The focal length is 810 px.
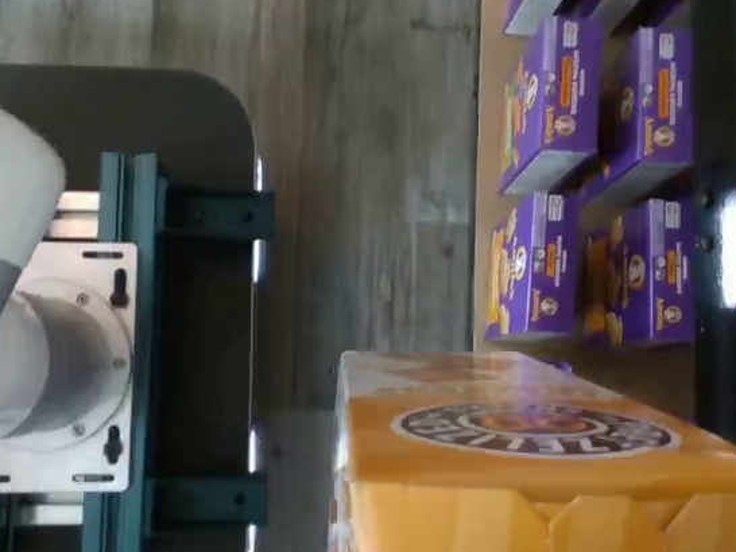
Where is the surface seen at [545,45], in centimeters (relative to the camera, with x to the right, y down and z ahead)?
(18.0, -23.5, 83.2)

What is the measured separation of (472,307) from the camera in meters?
1.017

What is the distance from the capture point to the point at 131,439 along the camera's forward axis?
628mm

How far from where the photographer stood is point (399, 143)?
1098mm

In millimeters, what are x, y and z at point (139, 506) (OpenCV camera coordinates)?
(-175, 177, 626)

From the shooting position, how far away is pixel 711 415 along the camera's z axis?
0.370m

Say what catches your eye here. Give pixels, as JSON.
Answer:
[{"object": "round logo", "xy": [538, 428]}]

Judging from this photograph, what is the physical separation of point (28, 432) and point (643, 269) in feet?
1.933

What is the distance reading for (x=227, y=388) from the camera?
27.77 inches

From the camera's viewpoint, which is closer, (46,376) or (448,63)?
(46,376)

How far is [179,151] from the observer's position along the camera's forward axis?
72.7 centimetres

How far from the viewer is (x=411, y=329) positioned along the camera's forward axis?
106.6 cm

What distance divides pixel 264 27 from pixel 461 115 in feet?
0.958

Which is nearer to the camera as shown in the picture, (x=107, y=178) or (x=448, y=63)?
(x=107, y=178)

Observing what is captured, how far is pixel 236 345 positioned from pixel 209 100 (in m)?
0.222

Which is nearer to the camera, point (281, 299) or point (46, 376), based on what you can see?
point (46, 376)

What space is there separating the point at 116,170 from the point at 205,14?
1.708 feet

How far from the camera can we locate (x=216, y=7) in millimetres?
1106
